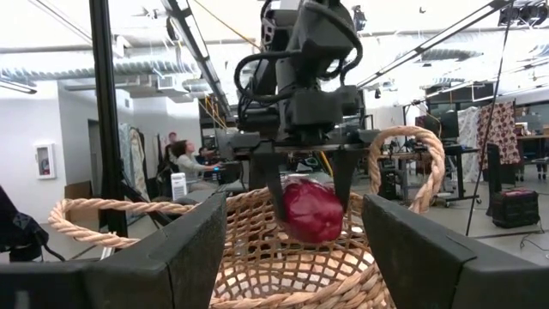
<question>depth from camera for the point at (58, 158)
Measure in centimetres. Just the number.</question>
<answer>489.5</answer>
<question>Distance of the point at (58, 158) relative to the point at (128, 86) (centimetres)? Just the number.</question>
<answer>177.3</answer>
<question>Where along the depth axis is the point at (209, 260), counting from the camera (centimetres)? Just the number.</question>
<answer>8.4</answer>
<question>So how far is the point at (209, 260) from the point at (376, 229) (centimetres)? Just the number.</question>
<answer>5.5</answer>
<question>What distance is there between the point at (216, 216) and the point at (42, 197) (centimetres)? Just the number.</question>
<answer>626.9</answer>
<question>Quick one: depth of the point at (376, 229) (centimetres)? Just the number.</question>
<answer>9.4</answer>
<question>Does the point at (42, 197) lie beyond 200 centimeters of the camera?</question>
<answer>Yes</answer>
<question>Check whether the distance from the camera to the point at (340, 212) is below 60 centimeters.</question>
<answer>Yes</answer>
